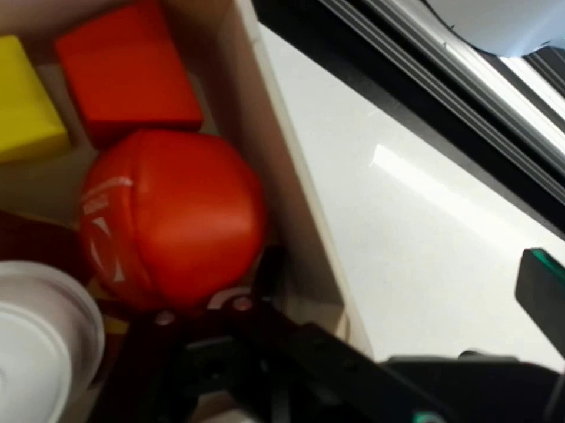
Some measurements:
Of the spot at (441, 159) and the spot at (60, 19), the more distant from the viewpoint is the spot at (441, 159).
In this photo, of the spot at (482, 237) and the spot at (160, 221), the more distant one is the spot at (482, 237).
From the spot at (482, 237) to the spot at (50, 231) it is 7.9 inches.
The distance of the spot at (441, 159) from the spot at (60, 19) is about 7.0 inches.
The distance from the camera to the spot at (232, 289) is 5.5 inches.
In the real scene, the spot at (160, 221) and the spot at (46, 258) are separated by 2.1 inches, point to point.
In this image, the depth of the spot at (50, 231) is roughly 6.1 inches.
